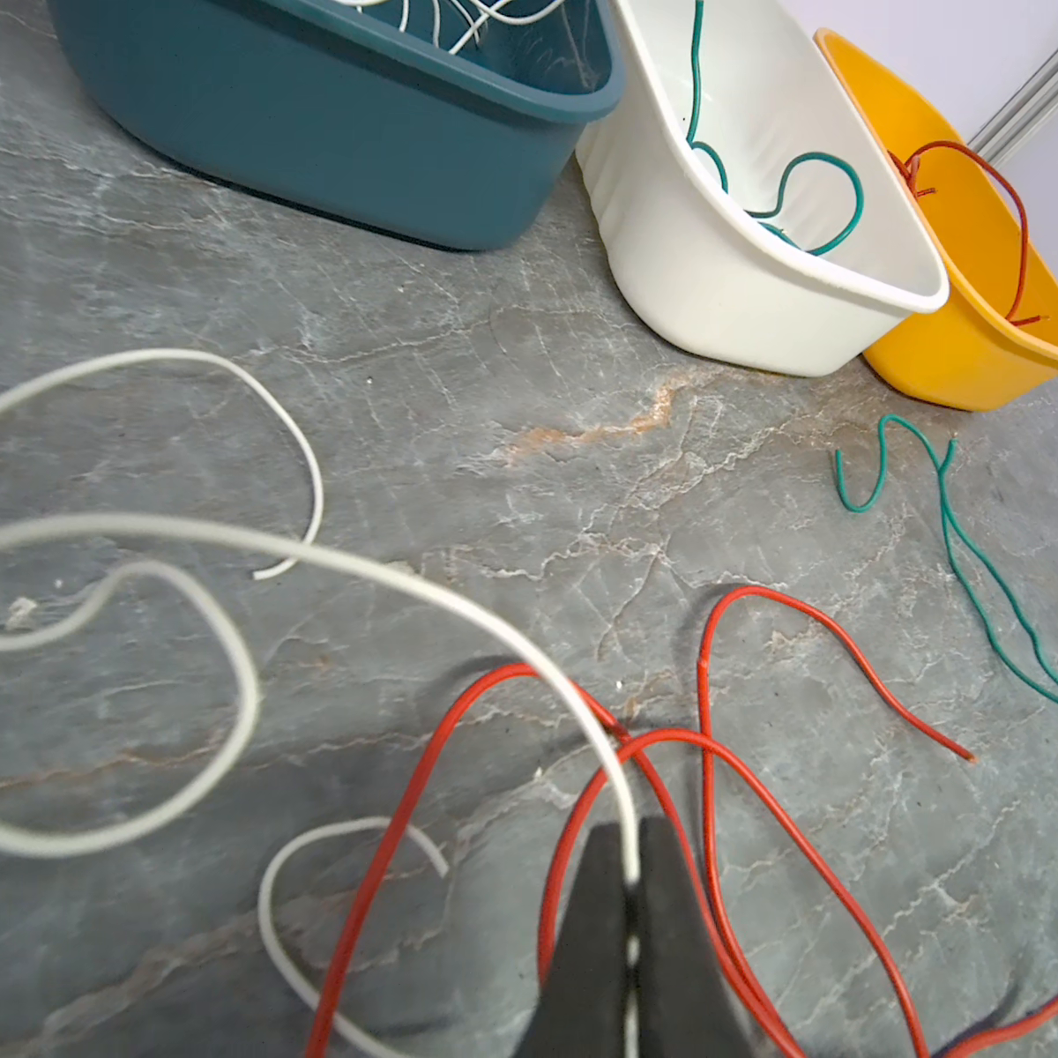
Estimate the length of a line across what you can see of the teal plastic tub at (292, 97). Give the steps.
True span ≈ 12.7 cm
Opposite edges: (121, 124), (584, 124)
Span in the image = 584 − 121 = 463 px
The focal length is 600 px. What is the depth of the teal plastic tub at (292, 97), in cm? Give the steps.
Distance = focal length × true span / span in the image = 600 × 12.7 / 463 = 16.5 cm
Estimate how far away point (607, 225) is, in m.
0.25
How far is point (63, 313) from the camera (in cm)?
14.4
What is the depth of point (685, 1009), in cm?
6.0
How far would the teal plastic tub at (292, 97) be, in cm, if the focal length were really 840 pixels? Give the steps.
Distance = focal length × true span / span in the image = 840 × 12.7 / 463 = 23.0 cm
